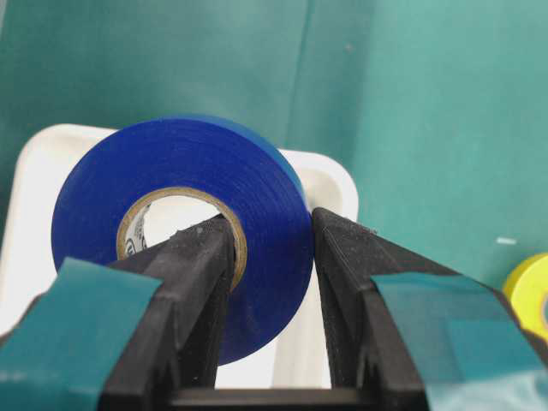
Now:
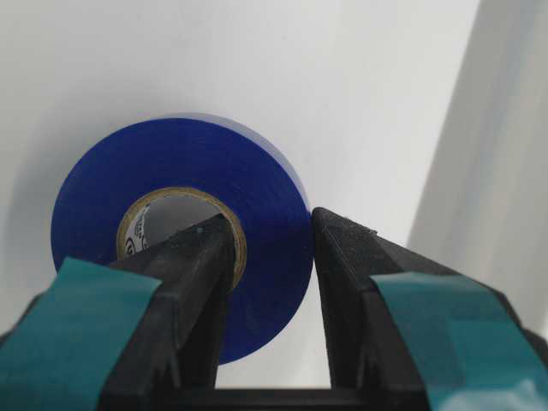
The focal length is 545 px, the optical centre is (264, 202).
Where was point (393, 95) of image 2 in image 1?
hidden
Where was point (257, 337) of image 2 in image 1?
moved
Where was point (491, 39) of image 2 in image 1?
hidden
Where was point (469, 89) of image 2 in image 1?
hidden
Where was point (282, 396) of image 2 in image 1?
on the gripper
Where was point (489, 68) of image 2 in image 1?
hidden
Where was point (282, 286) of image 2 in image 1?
moved
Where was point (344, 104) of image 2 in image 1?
hidden
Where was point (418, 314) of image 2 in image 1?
on the gripper
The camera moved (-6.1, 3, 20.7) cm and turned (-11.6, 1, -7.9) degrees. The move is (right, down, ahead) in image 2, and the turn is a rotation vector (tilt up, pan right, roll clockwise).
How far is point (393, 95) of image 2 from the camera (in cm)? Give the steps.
In image 1: hidden, so can't triangulate
Estimated depth ≈ 17.6 cm
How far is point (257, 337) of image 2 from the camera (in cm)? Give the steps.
In image 1: it moved, so can't triangulate
Estimated depth ≈ 15.6 cm
